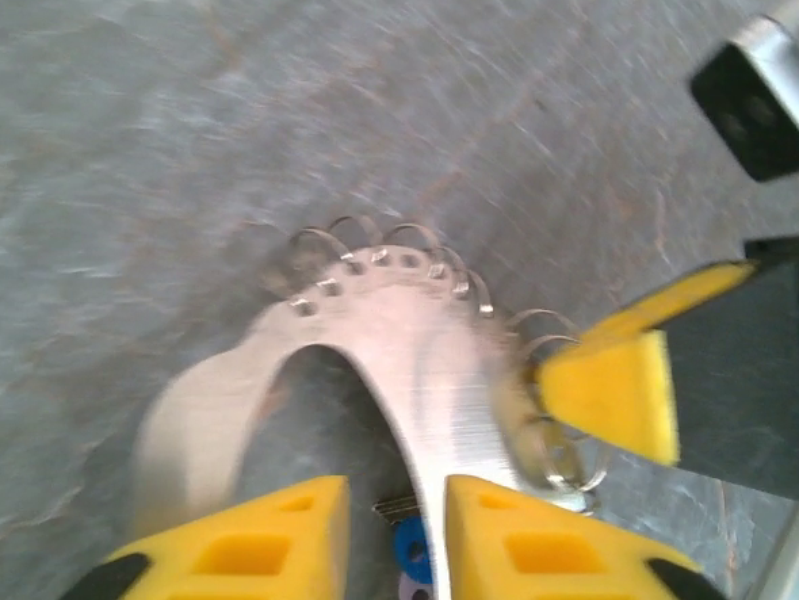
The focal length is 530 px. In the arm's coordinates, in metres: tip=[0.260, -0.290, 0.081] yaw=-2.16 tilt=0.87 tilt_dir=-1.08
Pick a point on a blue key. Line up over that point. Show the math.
Blue key: at (413, 554)
Spot straight below the gripper: (279, 485)
Error right in the image ≈ 0.041 m
Error up in the image ≈ -0.021 m
Image right, in the arm's axes = (cos(yaw), sin(yaw)) = (cos(-2.16), sin(-2.16)) = (-0.556, -0.831)
Image up, in the arm's axes = (-sin(yaw), cos(yaw)) = (0.831, -0.556)
Move = error right × image right + error up × image up = 0.041 × (-0.556, -0.831) + (-0.021) × (0.831, -0.556) = (-0.040, -0.022) m
New position = tip + move = (0.260, -0.290) + (-0.040, -0.022) = (0.220, -0.312) m
Length of the move = √((-0.040)² + (-0.022)²) = 0.046 m
Already lined up (within 0.02 m)? 0.046 ≥ 0.02, so no
